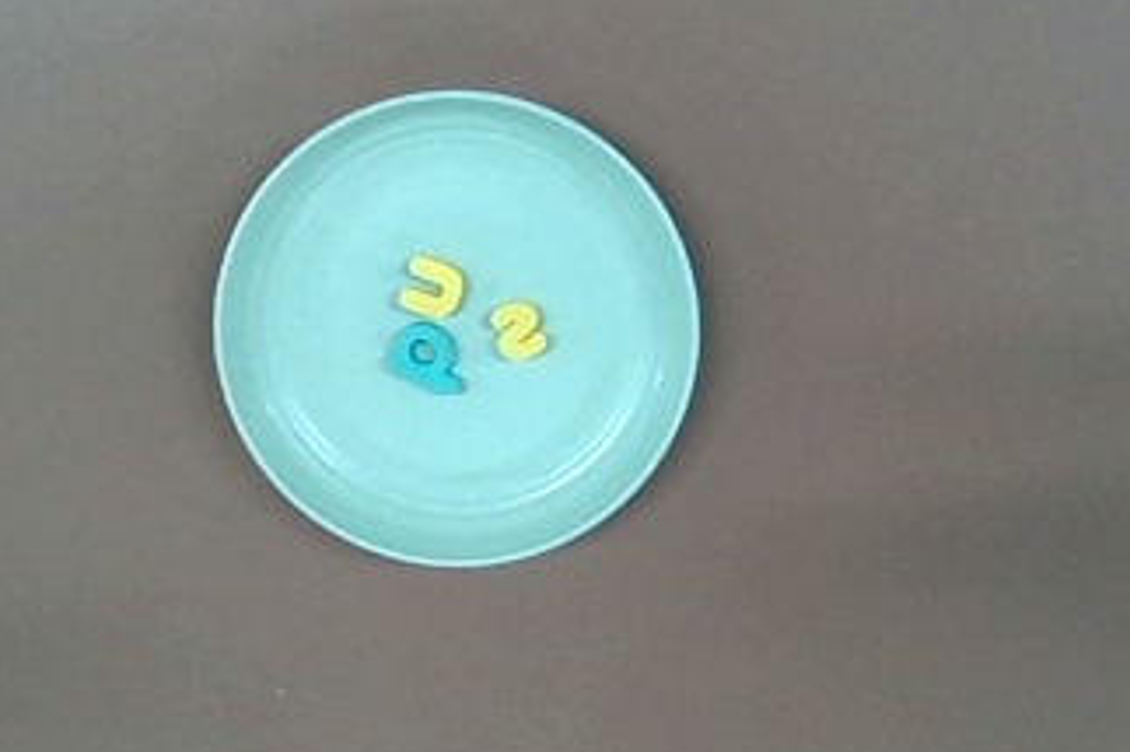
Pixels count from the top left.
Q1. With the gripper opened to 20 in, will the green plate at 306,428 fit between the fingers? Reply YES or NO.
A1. YES

